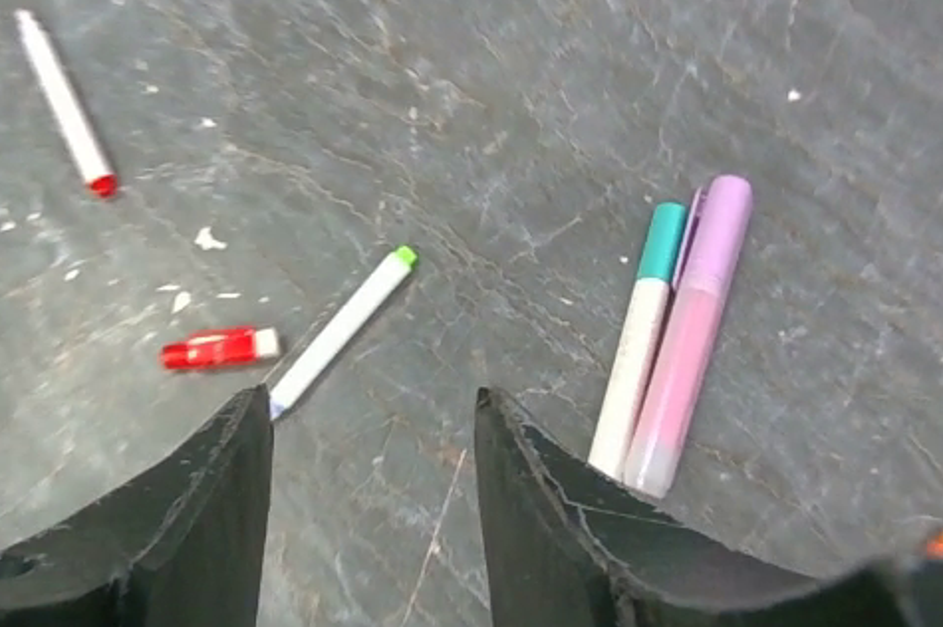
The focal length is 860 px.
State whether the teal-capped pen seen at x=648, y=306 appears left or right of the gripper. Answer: Pretty sure it's right.
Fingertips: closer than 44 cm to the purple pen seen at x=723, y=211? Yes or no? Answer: yes
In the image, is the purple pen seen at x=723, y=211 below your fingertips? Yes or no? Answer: No.
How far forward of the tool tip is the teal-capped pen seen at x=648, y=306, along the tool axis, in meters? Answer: Something like 0.11 m.
